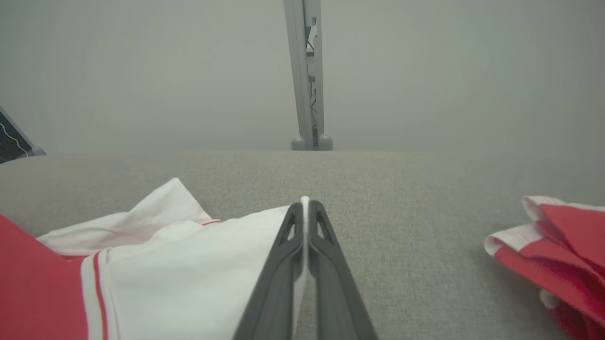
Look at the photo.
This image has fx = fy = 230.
Does the gap between the lens and pixel <541, 290> exceed 8 centimetres? Reply YES or NO. -> YES
Distance of pixel <72, 88> from the lens? (Unit: cm) -> approx. 63.4 centimetres
How far off is pixel <167, 63> from whoever took this picture? (Unit: cm) -> approx. 56.0 centimetres
Is it the case that pixel <410, 18> lies farther from the camera than pixel <438, 173>? Reply YES or NO. -> YES
